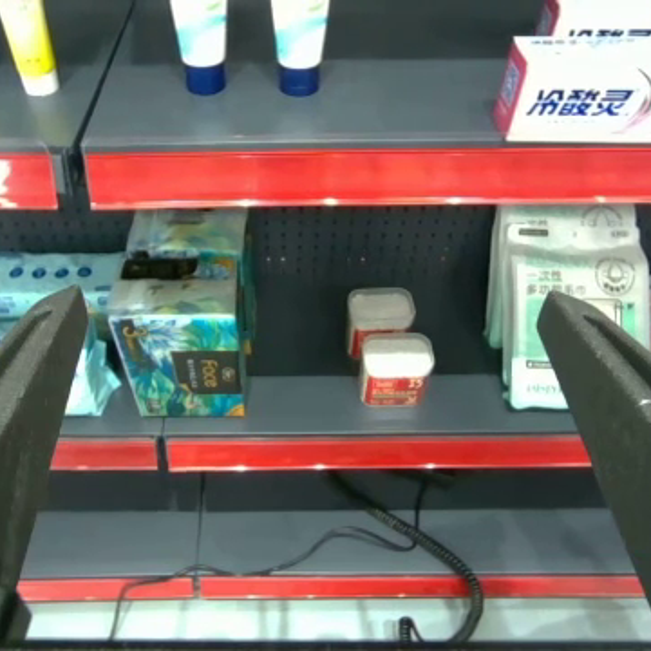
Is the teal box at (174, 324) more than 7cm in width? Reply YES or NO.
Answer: YES
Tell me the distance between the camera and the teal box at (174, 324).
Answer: 60cm
